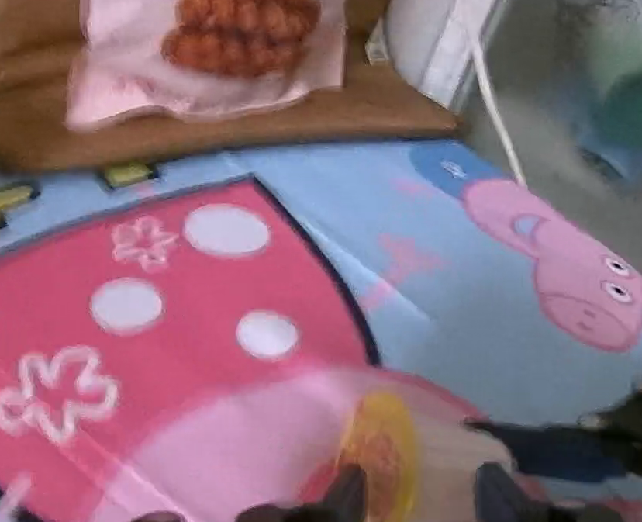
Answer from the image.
- What is the distance between the camera and the spot at (88, 22)?
a) 102 cm b) 30 cm c) 56 cm d) 16 cm
- b
- Looking at this photo, what's the depth of the spot at (75, 10)?
a) 73 cm b) 34 cm
- b
- Measure the spot at (280, 385) to the spot at (86, 397), straight line.
a) 4 cm b) 7 cm c) 3 cm d) 2 cm
- b
- please estimate depth for the spot at (48, 432)
a) 16 cm b) 28 cm
- a
- Next, the distance between the spot at (88, 22) and the spot at (48, 432).
a) 6 cm b) 3 cm c) 25 cm d) 12 cm
- c
